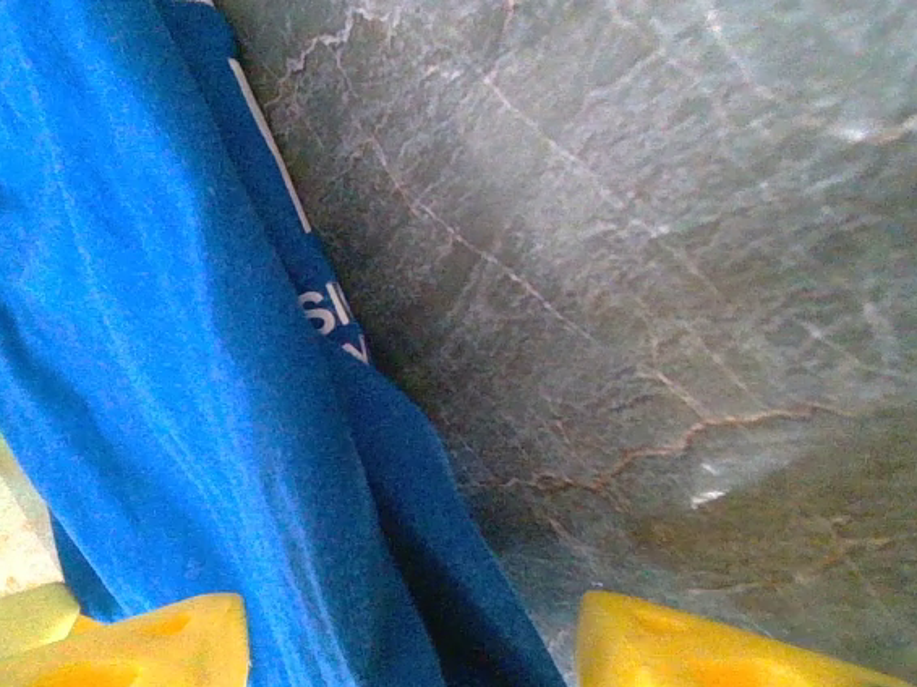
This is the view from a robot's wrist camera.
To slide the blue cloth at x=89, y=211 toward the centre of the photo, which side of it should you push on, left or right?
Left

To drag the blue cloth at x=89, y=211 toward the centre of the photo, which way should it be pulled, left or right?
Right

